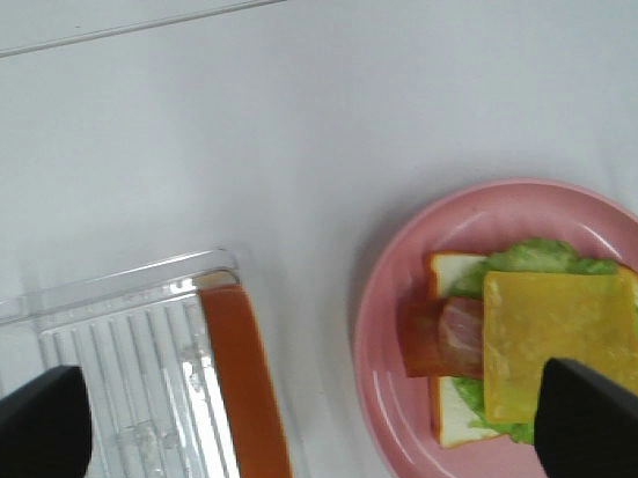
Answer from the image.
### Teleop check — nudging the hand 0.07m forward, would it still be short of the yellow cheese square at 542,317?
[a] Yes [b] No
a

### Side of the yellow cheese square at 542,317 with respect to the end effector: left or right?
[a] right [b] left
a

